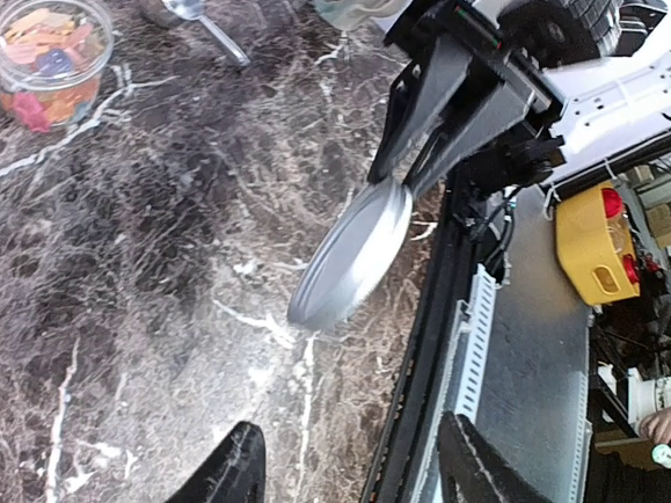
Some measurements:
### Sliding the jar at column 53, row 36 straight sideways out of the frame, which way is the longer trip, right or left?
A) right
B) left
A)

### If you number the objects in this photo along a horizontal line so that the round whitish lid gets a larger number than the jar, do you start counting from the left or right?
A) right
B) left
B)

